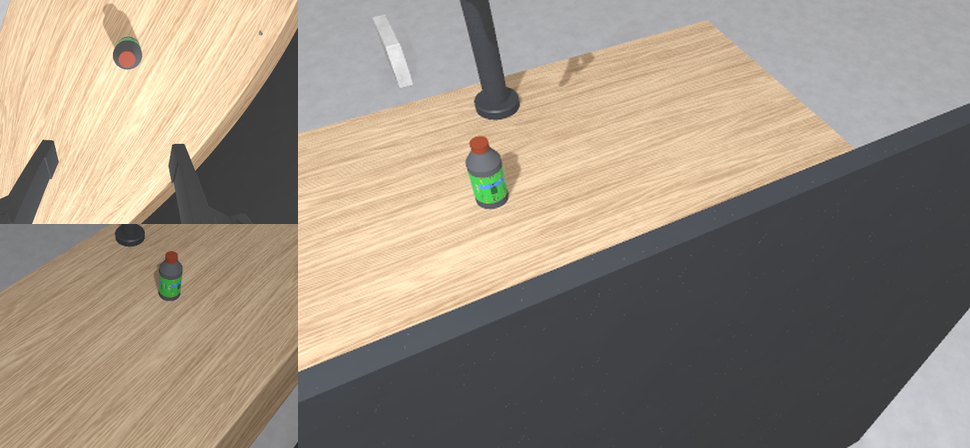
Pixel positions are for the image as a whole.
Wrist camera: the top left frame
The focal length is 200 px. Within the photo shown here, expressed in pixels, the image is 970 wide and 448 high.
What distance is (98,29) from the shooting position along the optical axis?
0.44 meters

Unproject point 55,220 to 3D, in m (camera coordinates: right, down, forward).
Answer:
(-0.410, 0.489, 0.759)

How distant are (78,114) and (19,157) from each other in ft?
0.98

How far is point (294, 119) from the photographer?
51.6cm

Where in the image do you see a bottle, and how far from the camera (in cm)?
(127, 53), 35.0 cm

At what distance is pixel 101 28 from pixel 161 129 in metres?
0.31

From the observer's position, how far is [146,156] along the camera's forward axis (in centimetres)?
61.5

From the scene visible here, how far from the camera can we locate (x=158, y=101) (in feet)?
1.76

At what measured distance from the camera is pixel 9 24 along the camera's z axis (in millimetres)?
404

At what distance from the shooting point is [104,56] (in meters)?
0.47

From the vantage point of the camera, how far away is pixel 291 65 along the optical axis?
1.951ft

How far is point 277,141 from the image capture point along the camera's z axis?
545 millimetres

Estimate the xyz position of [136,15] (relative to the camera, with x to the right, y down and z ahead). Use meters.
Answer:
(-0.024, -0.222, 0.435)
